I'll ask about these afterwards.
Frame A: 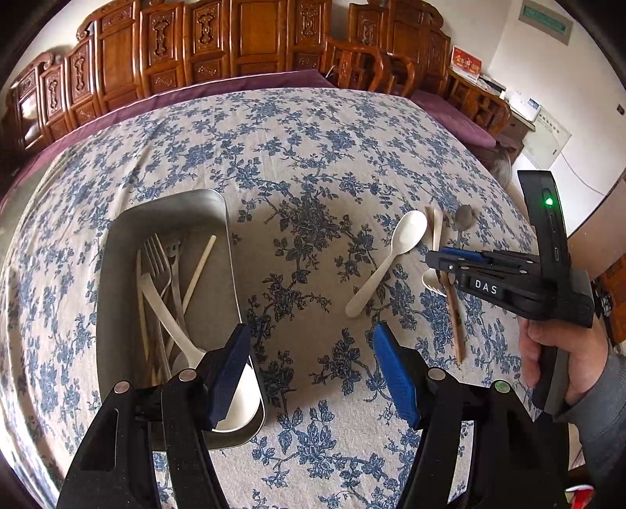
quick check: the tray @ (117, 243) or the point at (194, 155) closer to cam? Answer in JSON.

{"answer": "tray @ (117, 243)"}

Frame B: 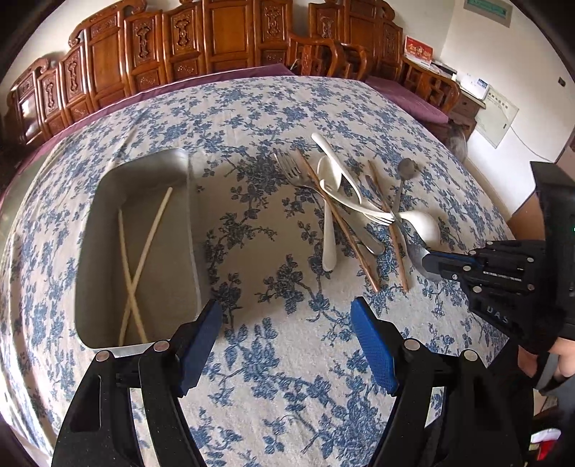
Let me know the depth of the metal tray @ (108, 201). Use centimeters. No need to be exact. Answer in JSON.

{"answer_cm": 20}

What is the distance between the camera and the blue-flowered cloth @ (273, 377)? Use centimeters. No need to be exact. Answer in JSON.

{"answer_cm": 16}

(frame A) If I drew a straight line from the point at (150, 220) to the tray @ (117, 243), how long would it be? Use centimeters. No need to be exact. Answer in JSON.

{"answer_cm": 4}

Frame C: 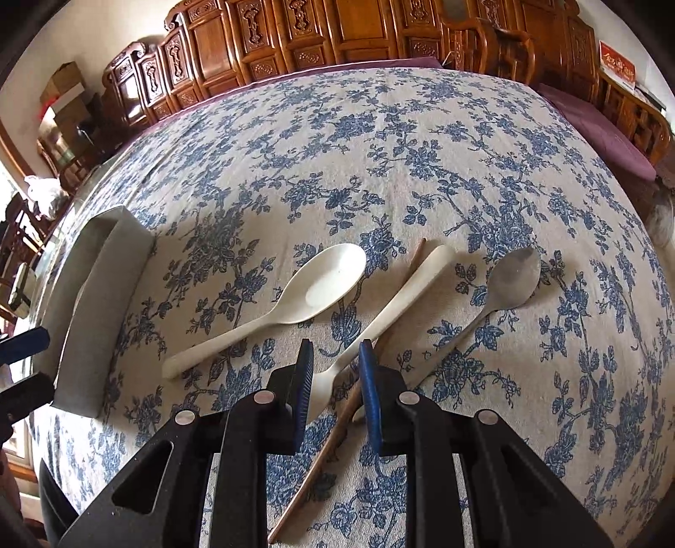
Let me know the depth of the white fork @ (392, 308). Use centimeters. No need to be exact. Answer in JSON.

{"answer_cm": 14}

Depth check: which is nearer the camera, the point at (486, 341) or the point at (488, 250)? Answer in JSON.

{"answer": "point at (486, 341)"}

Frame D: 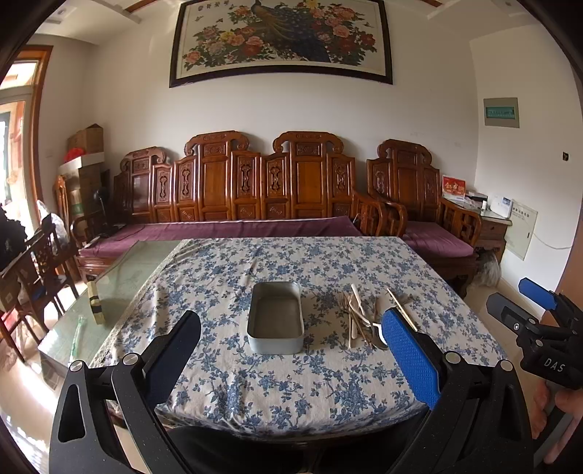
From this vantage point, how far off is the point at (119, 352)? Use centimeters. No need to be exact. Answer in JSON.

{"answer_cm": 39}

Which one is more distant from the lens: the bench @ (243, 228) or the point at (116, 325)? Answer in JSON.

{"answer": "bench @ (243, 228)"}

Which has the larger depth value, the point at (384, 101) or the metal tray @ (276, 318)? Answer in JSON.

{"answer": "point at (384, 101)"}

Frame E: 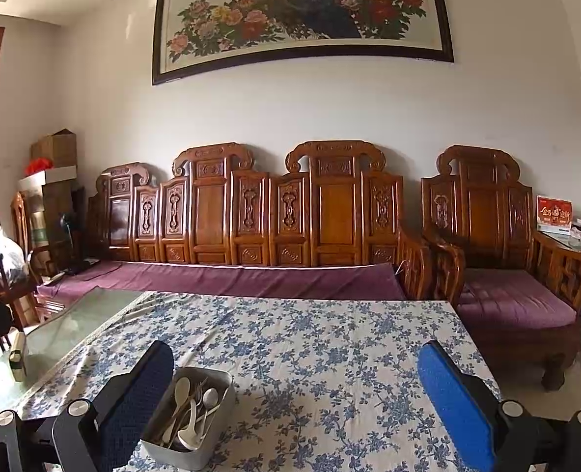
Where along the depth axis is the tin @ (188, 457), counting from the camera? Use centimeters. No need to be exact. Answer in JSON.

{"answer_cm": 34}

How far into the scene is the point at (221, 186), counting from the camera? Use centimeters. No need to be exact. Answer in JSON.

{"answer_cm": 168}

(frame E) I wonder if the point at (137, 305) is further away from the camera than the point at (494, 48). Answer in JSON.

{"answer": false}

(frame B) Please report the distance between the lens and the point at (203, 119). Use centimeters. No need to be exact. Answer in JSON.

{"answer_cm": 35}

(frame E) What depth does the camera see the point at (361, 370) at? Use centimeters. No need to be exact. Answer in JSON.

{"answer_cm": 60}

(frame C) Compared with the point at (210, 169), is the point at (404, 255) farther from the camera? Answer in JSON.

{"answer": false}

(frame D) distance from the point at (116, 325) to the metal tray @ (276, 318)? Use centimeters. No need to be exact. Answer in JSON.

{"answer_cm": 47}

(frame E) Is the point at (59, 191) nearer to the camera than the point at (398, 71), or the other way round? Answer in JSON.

{"answer": "point at (398, 71)"}

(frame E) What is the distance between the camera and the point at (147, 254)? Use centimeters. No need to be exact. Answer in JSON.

{"answer_cm": 178}

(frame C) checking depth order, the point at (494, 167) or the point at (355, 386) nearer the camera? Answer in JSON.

{"answer": "point at (355, 386)"}

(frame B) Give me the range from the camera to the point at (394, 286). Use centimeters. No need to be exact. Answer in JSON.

{"answer_cm": 21}

